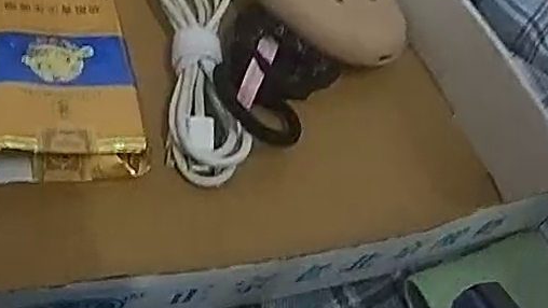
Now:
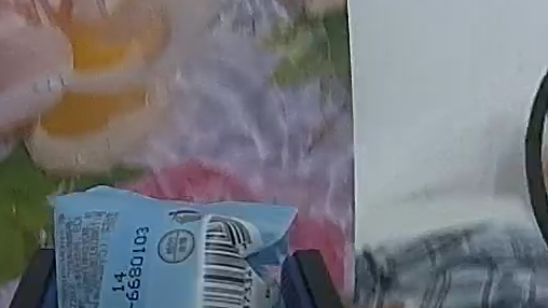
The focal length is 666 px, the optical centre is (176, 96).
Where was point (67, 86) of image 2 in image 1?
out of view
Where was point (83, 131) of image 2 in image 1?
out of view
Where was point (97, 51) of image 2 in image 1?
out of view
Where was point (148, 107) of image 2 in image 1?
out of view
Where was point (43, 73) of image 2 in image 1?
out of view
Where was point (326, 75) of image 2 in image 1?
out of view
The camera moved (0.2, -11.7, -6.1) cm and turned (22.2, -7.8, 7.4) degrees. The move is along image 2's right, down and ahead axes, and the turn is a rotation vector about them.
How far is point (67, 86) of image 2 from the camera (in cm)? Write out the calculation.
Same point in image 1: out of view, so can't triangulate
Estimated depth ≈ 38.6 cm
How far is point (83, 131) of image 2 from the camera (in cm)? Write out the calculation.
Same point in image 1: out of view, so can't triangulate
Estimated depth ≈ 39.0 cm
